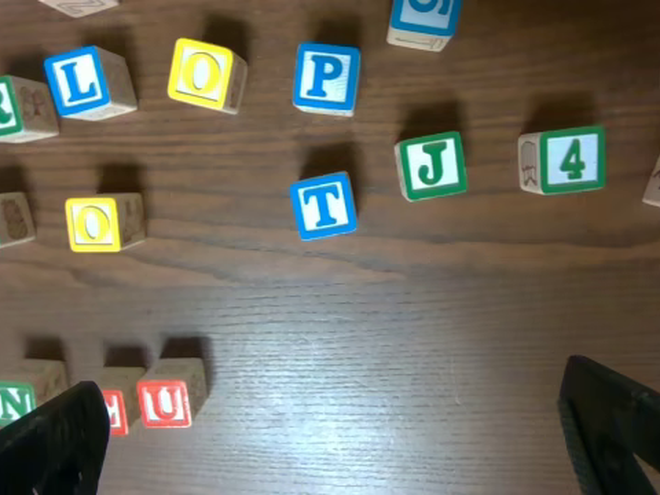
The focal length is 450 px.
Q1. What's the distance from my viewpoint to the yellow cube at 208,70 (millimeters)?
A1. 221 mm

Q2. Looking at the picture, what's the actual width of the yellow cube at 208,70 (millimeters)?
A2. 37 mm

